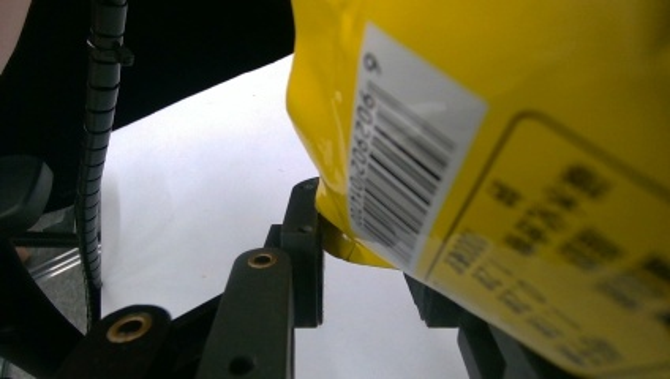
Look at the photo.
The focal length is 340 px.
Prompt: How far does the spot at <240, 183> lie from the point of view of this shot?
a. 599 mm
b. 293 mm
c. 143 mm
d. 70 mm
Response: b. 293 mm

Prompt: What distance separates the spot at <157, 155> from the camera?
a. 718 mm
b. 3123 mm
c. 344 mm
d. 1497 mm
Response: c. 344 mm

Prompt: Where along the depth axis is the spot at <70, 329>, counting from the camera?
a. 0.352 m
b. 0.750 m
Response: a. 0.352 m

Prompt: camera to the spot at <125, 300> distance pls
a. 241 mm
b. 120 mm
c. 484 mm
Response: a. 241 mm

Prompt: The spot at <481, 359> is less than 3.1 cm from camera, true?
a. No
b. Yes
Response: a. No

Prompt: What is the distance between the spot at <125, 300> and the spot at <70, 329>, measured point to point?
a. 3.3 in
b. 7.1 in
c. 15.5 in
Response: b. 7.1 in

